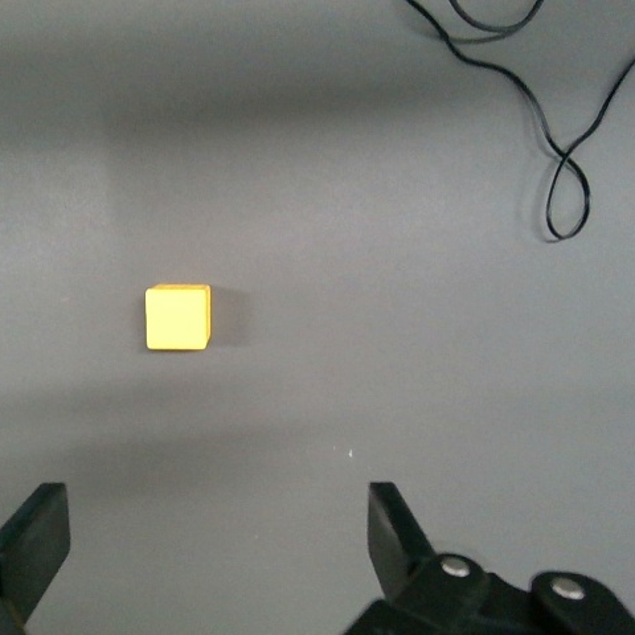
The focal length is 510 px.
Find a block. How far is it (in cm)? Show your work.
Pixel: (177, 310)
Endpoints: (177, 285), (177, 349)
Apparent size = 349 − 285 = 64 px
Actual size ≈ 5.4 cm
Depth = focal length × actual size ÷ apparent size = 510 × 5.4 ÷ 64 = 43.0 cm
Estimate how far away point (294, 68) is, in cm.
44.5
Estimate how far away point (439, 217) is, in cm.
46.1
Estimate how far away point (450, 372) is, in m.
0.48
